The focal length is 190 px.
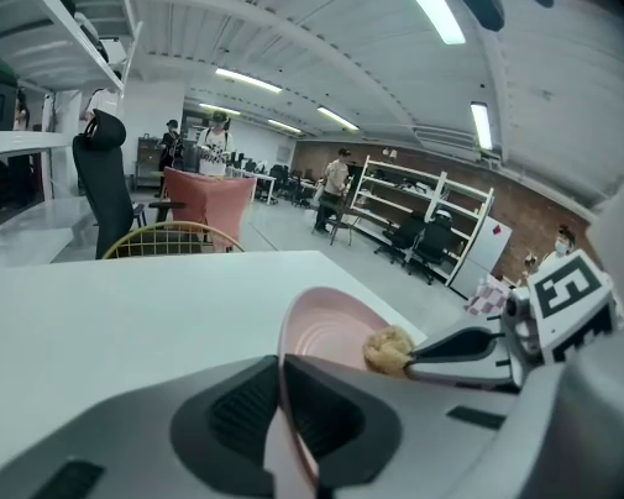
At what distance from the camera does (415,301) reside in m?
2.461

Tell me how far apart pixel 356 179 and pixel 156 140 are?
4926 mm

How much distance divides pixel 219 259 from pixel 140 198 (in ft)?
13.138

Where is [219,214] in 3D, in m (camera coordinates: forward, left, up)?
(1.252, 0.669, 0.269)

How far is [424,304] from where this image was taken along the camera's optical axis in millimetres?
2484

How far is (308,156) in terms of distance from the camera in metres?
5.890

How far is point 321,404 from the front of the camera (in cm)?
7.1

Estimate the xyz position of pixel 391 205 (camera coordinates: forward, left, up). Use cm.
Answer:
(441.5, -190.8, 106.1)

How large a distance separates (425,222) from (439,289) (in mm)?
1282

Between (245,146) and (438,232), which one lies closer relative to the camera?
(438,232)

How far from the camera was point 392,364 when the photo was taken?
6.75 inches

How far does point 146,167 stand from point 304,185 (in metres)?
4.239

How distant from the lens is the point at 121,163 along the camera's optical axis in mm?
679

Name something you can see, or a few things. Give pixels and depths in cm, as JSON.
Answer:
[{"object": "sponge", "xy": [388, 348], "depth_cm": 18.0}]

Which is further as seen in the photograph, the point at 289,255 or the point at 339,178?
the point at 339,178

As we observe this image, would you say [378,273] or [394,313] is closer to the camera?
[394,313]

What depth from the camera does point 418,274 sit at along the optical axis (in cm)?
351.9

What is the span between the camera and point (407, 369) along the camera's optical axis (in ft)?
0.528
